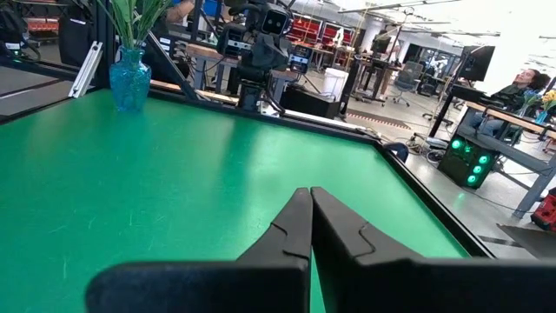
Depth estimate for the blue-tinted vase at (130, 72), please.
=> 559 mm
In the real world, how long is the blue-tinted vase at (130, 72)?
=> 124 mm
